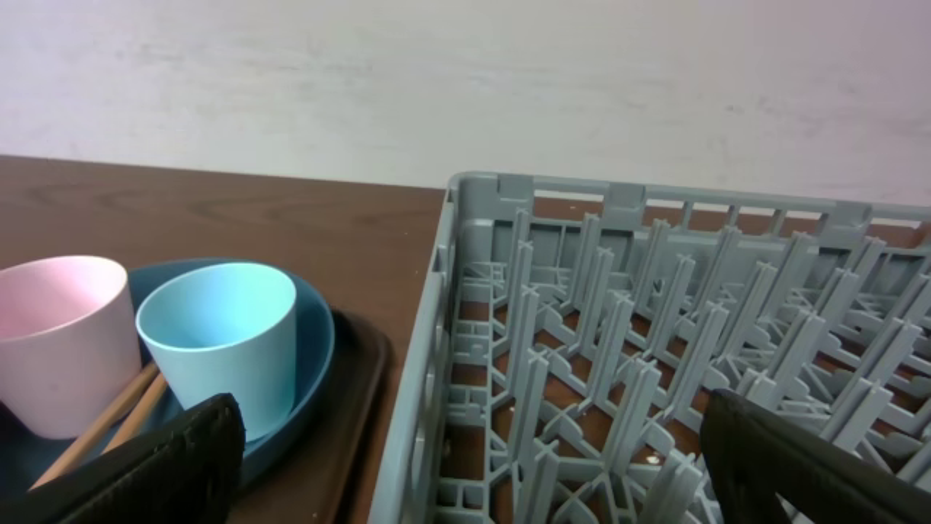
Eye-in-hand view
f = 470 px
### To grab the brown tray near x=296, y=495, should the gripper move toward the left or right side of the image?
left

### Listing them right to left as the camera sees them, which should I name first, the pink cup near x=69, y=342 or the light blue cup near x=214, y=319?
the light blue cup

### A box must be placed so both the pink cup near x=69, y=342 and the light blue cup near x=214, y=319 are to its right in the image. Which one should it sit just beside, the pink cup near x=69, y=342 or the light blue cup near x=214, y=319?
the pink cup

